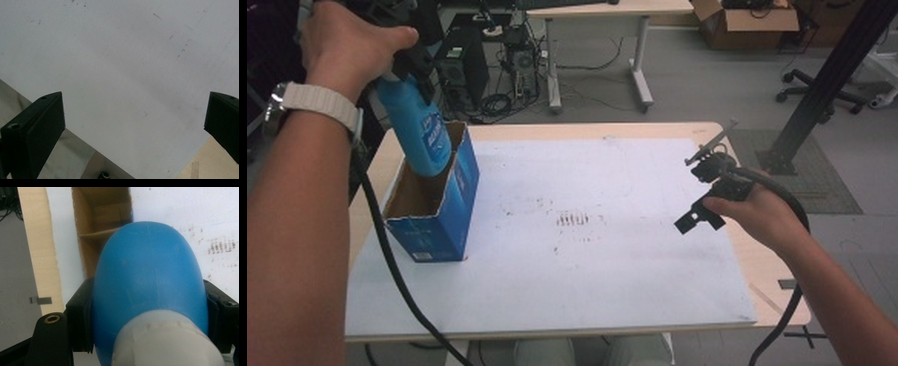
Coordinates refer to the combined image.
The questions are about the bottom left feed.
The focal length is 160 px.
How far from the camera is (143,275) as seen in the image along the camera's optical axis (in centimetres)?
7.3

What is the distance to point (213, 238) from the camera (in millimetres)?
417

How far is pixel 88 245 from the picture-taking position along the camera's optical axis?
31.0 cm

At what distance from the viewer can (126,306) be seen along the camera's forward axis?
0.070 meters

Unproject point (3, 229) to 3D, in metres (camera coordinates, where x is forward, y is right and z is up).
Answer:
(1.180, -0.812, 0.328)

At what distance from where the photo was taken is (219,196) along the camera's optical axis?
0.404 meters

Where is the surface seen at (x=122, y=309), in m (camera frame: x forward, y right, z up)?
(0.071, 0.001, -0.014)

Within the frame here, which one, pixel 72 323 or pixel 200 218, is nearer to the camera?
pixel 72 323

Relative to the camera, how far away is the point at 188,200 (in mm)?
414

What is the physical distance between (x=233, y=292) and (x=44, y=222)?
56.6 cm

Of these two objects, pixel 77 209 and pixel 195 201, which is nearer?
pixel 77 209

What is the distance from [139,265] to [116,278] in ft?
0.039

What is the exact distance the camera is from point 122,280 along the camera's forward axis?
74 millimetres

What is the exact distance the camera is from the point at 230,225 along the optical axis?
1.341 feet

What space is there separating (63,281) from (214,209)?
46.0 centimetres

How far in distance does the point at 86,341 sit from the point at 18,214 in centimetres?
135.7

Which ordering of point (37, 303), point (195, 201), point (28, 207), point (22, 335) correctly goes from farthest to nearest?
point (22, 335) → point (37, 303) → point (28, 207) → point (195, 201)
